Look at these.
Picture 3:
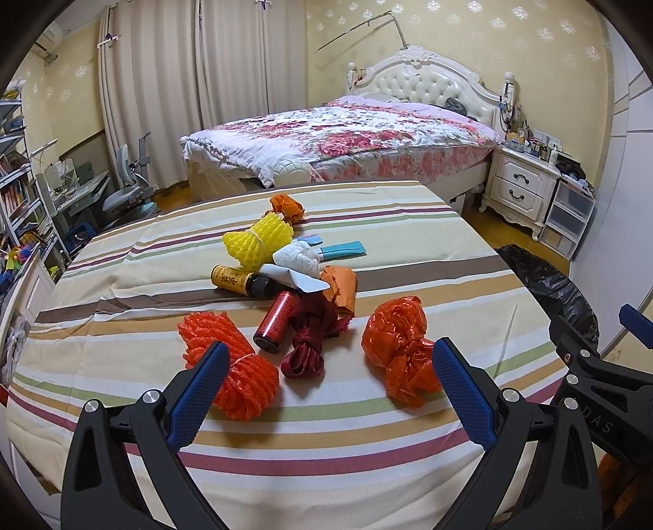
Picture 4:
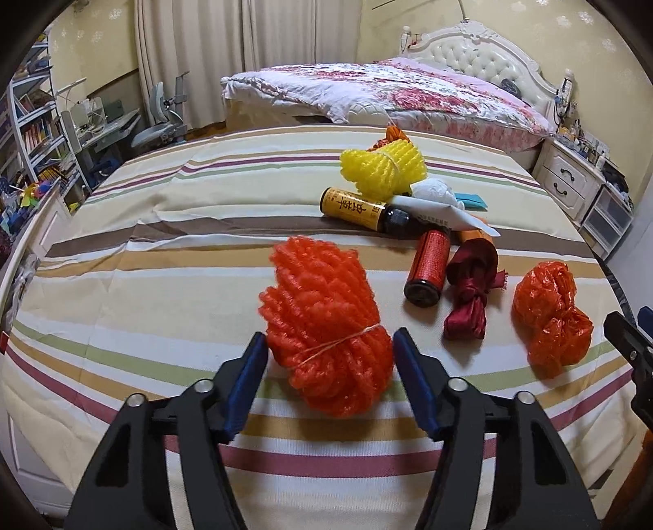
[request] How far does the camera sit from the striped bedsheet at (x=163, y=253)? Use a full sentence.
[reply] From the lens, the striped bedsheet at (x=163, y=253) is about 17.9 cm away.
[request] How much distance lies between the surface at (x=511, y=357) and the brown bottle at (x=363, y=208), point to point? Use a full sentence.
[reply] Measured in 3D, the distance from the surface at (x=511, y=357) to the brown bottle at (x=363, y=208) is 14.9 cm.
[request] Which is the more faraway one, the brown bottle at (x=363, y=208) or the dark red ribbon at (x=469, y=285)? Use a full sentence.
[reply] Measured from the camera, the farther of the brown bottle at (x=363, y=208) and the dark red ribbon at (x=469, y=285) is the brown bottle.
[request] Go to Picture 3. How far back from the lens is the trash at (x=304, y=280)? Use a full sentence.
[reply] The camera depth at the trash at (x=304, y=280) is 19.5 cm.
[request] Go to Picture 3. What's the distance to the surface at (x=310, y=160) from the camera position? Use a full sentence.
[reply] As far as I can tell, the surface at (x=310, y=160) is 62.3 cm from the camera.
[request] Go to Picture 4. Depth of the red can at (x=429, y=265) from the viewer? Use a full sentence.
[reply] From the lens, the red can at (x=429, y=265) is about 14.5 cm away.
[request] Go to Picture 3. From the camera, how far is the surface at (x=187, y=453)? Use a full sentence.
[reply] The camera sees the surface at (x=187, y=453) at a depth of 12.4 cm.
